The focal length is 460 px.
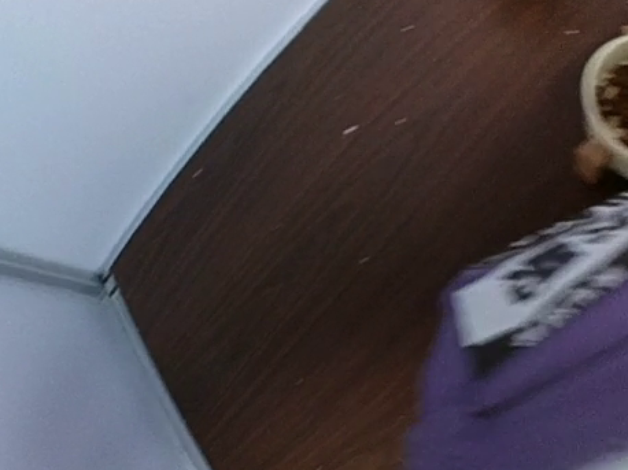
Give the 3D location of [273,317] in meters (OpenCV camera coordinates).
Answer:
(-0.041, 0.082, 0.457)

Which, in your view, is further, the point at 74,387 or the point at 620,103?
the point at 74,387

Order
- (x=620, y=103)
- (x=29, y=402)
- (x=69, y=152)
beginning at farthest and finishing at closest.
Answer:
(x=69, y=152) > (x=29, y=402) > (x=620, y=103)

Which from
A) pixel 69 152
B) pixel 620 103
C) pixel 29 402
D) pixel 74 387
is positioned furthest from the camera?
pixel 69 152

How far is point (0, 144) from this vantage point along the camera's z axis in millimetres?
451

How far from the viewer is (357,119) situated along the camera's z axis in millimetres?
474

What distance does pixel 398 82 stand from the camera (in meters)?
0.462

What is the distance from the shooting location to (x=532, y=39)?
39.8cm

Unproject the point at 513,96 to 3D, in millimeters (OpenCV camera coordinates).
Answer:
(185, -133, 394)

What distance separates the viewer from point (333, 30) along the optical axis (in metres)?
0.531

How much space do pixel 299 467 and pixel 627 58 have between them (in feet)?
1.552

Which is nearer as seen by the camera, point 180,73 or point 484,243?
point 484,243

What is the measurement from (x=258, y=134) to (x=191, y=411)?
0.330 m

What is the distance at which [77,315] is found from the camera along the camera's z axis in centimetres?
57.7

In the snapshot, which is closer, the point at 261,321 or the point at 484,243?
the point at 484,243

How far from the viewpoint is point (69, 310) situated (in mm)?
573

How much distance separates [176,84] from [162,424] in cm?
42.6

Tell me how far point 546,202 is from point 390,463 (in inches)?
10.19

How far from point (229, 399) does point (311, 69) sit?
387mm

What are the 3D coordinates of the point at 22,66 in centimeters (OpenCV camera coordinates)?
(-31.5, -19.1, 41.5)

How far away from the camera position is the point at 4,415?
36.2 cm

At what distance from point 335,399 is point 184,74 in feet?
1.387

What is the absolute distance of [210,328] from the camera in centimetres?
49.5
